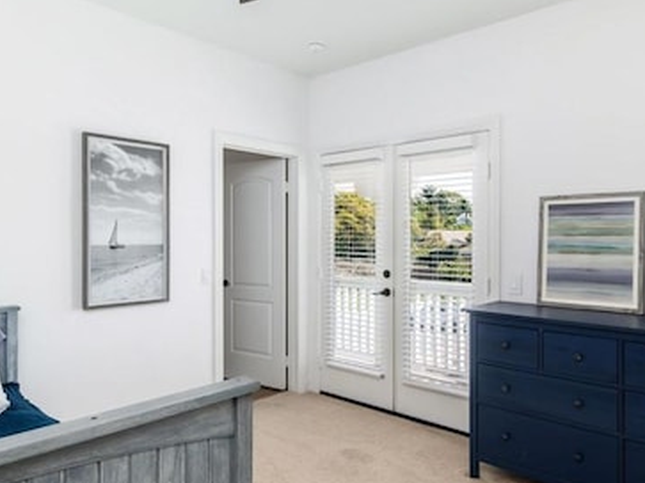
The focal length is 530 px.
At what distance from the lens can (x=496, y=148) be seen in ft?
11.2

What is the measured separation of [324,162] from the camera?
4.48 metres

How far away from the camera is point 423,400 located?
3737mm

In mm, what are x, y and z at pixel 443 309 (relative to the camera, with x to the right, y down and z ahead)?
(846, 487, 3649)

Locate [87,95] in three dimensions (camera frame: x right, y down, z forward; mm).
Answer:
(-1414, -873, 3288)

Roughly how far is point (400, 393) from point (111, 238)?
2296 mm

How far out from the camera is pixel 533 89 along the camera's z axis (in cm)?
329

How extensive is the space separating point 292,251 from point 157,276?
4.34 feet

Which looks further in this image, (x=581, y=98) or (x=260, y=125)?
(x=260, y=125)

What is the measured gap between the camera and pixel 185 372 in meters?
3.71

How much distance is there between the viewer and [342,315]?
14.2 ft

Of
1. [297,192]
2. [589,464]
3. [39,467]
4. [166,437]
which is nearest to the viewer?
[39,467]

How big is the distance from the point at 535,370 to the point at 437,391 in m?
1.09

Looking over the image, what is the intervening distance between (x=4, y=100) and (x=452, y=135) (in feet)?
8.85

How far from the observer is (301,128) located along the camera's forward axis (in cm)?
458

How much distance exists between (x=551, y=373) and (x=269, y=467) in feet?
5.47

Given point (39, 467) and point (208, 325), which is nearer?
point (39, 467)

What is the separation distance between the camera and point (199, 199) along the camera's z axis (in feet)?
12.6

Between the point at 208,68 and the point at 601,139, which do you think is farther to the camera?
the point at 208,68

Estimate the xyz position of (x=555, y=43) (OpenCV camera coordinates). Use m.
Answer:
(1.39, -1.17, 3.22)

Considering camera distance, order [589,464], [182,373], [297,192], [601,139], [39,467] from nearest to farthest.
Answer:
[39,467] < [589,464] < [601,139] < [182,373] < [297,192]

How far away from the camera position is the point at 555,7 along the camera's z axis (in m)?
3.23

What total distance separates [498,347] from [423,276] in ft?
3.43
